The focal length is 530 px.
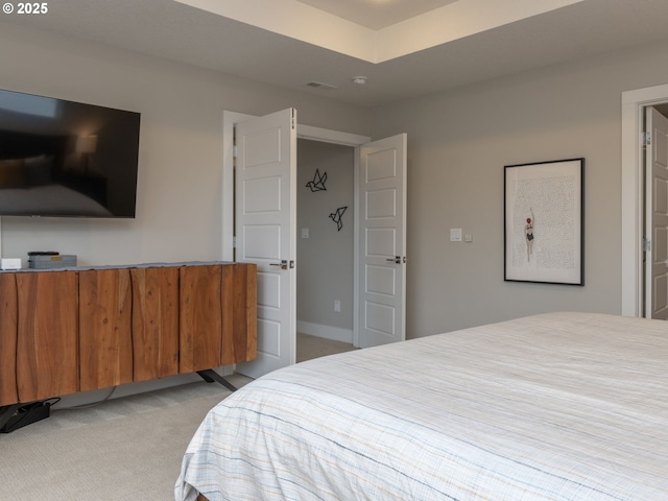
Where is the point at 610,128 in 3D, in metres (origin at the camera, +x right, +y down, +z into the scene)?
(1.91, -0.84, 3.65)

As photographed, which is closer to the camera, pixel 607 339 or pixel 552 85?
pixel 607 339

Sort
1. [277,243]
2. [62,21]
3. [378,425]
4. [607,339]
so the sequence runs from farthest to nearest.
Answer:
[277,243] → [62,21] → [607,339] → [378,425]

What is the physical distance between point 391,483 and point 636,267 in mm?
3201

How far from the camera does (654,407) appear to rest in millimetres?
1164

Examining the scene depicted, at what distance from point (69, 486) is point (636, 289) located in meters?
3.50

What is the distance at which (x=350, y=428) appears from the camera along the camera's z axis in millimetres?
1154

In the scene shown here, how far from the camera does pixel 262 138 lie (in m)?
3.91

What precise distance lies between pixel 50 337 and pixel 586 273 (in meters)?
3.45

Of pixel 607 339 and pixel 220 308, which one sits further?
pixel 220 308

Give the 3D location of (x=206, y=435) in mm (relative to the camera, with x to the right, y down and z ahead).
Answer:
(-362, 525, 1491)

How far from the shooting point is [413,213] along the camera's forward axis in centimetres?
488

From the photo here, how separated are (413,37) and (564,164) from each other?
1425mm

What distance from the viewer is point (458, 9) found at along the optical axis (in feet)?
11.2

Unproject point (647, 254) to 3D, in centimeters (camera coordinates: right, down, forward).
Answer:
(216, 3, 362)

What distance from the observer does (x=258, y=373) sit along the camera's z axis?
3992 mm

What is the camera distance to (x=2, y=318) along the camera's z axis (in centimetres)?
262

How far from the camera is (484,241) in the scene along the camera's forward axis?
433 centimetres

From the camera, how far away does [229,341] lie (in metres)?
3.56

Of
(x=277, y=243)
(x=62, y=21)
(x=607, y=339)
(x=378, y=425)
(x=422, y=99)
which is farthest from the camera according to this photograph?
(x=422, y=99)

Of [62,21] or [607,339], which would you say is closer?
[607,339]

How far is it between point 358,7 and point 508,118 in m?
1.50

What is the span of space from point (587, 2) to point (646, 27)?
62cm
